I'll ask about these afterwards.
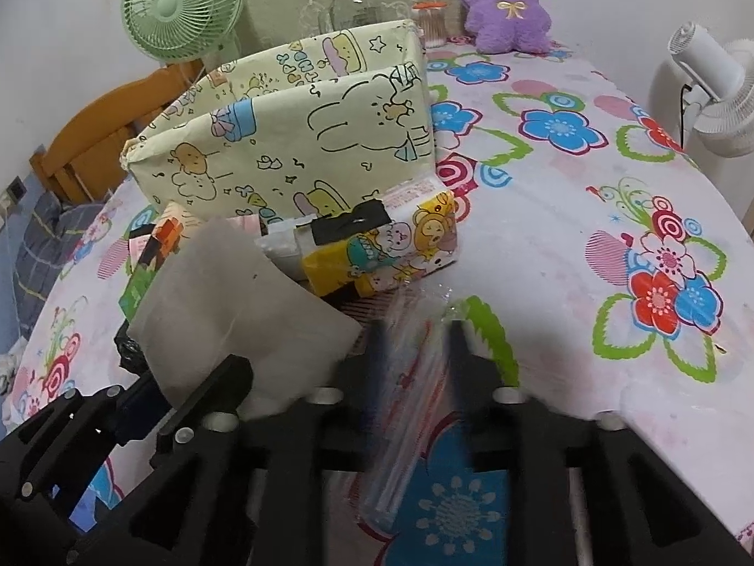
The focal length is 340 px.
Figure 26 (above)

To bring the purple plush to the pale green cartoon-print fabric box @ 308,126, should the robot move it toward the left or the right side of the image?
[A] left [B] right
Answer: [A] left
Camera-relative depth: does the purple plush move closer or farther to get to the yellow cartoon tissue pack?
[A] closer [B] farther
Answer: [A] closer
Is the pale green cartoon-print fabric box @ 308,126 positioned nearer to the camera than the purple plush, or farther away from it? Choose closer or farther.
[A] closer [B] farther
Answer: [A] closer
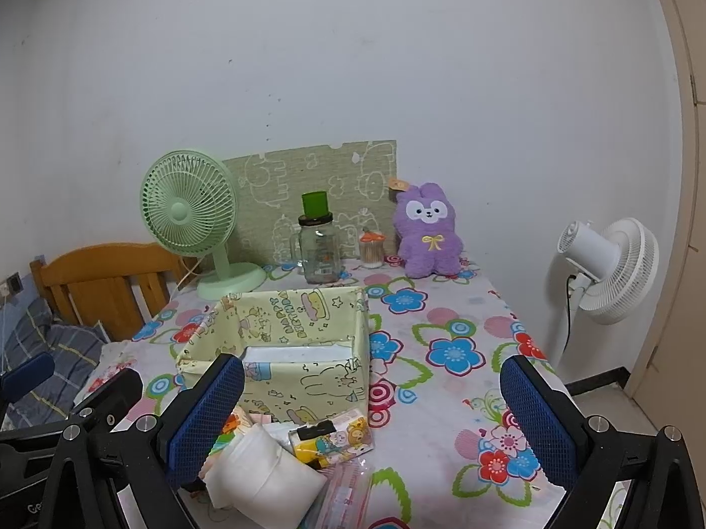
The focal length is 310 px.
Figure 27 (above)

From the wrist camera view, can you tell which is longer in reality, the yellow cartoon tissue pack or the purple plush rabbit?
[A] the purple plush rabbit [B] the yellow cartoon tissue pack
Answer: [A] the purple plush rabbit
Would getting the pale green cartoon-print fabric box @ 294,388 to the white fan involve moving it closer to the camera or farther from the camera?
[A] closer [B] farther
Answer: [B] farther
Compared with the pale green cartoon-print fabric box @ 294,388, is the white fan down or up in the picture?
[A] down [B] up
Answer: [B] up
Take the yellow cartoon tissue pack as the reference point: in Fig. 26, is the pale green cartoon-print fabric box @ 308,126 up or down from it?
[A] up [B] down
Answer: [A] up
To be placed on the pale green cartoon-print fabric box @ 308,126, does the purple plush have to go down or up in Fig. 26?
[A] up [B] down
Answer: [B] down
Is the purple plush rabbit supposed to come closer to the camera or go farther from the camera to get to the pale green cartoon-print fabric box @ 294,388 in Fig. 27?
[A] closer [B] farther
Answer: [A] closer
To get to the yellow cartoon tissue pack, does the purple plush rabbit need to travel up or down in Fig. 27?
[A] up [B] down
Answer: [B] down
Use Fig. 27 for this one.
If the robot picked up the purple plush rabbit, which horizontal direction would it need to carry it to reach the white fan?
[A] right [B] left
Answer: [A] right
